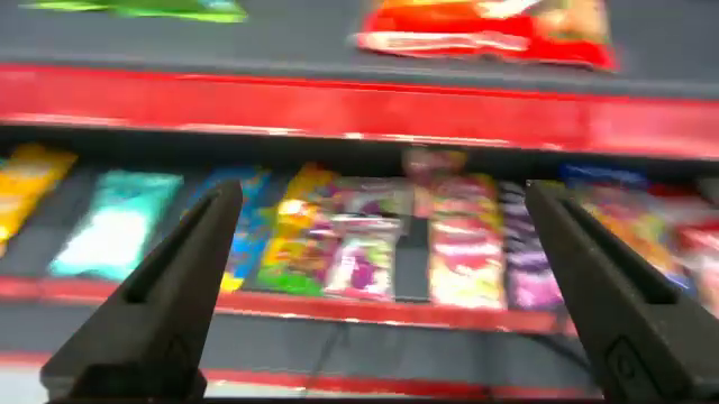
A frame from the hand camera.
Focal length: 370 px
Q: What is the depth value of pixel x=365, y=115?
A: 26.3 centimetres
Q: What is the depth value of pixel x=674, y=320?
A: 7.5 centimetres
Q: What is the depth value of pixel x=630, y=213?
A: 66.2 centimetres
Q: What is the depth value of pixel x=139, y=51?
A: 26.7 centimetres
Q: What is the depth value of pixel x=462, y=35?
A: 26.1 centimetres
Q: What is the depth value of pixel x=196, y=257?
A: 8.8 centimetres
